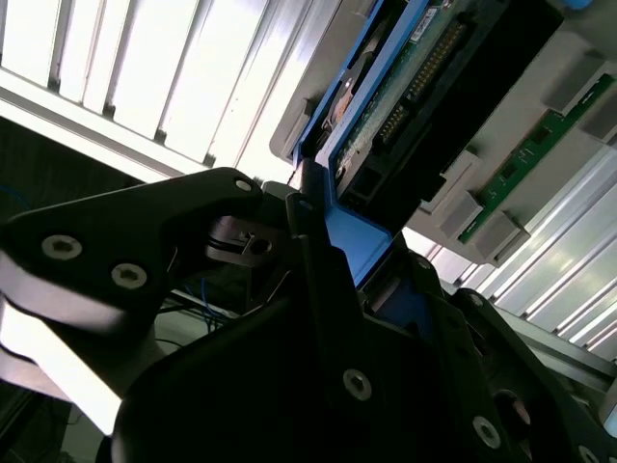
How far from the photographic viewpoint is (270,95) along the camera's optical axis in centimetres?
26.6

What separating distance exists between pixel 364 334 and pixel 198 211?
0.049 m

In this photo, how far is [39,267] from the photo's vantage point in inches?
2.42

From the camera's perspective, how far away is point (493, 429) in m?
0.068

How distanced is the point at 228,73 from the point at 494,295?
292mm

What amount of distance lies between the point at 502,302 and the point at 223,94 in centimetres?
29.9

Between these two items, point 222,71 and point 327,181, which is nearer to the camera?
point 327,181

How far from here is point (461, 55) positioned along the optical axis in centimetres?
10.0

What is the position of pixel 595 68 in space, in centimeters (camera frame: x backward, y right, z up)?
(-22.5, 17.2, 9.6)

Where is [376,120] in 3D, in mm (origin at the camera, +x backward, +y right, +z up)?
(-126, 23, 36)

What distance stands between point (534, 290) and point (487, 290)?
0.138 feet

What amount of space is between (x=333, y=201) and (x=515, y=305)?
301 millimetres

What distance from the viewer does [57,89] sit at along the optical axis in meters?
0.273

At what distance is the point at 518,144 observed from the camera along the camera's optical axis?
26.8 centimetres

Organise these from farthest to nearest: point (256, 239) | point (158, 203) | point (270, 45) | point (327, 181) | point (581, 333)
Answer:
1. point (581, 333)
2. point (270, 45)
3. point (327, 181)
4. point (256, 239)
5. point (158, 203)

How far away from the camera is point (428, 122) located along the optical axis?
10.7 centimetres

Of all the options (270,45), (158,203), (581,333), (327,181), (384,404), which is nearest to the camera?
(384,404)

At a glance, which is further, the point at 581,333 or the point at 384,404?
the point at 581,333

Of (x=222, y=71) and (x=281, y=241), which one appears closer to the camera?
(x=281, y=241)

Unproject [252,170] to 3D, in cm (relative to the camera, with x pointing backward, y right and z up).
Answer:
(-29.6, -4.3, 4.6)

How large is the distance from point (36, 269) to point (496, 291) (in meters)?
0.358

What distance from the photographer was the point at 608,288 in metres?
0.335

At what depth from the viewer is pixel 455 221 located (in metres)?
0.287
